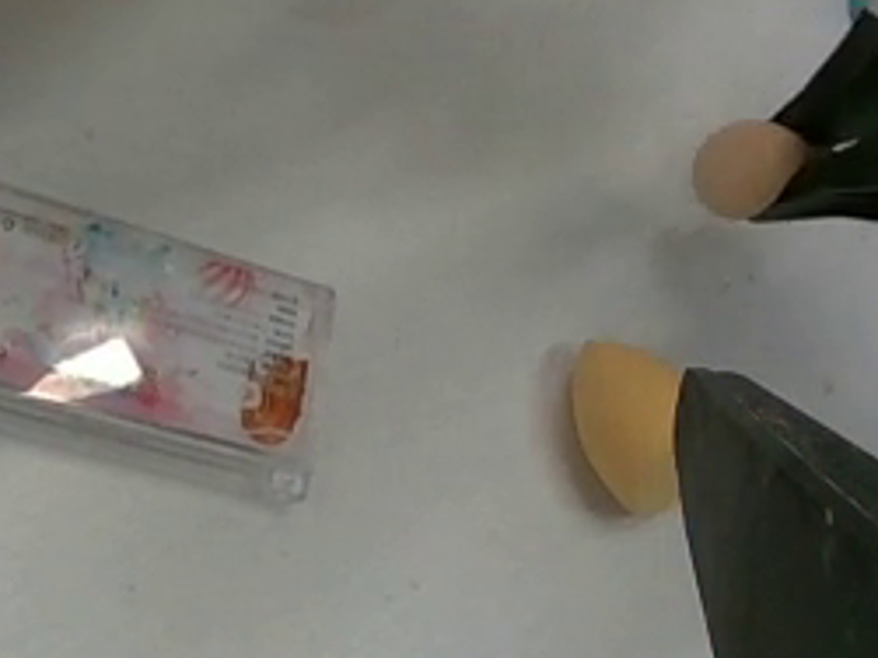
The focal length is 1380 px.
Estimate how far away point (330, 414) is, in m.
0.400
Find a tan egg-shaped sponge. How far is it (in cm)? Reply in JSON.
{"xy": [624, 386], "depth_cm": 42.0}
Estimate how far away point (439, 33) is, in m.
0.471
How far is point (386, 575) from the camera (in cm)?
39.0
